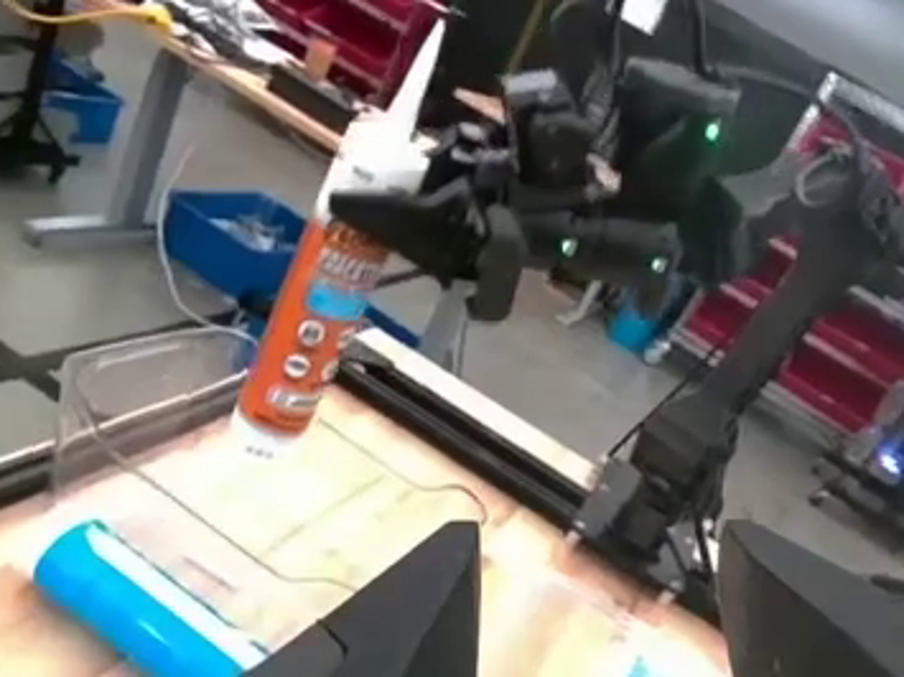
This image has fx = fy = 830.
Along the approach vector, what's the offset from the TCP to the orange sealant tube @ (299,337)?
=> 15.2 inches
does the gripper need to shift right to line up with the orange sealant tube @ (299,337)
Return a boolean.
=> false
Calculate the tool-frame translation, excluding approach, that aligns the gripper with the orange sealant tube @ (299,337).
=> 5.9 inches to the left, then 2.6 inches down
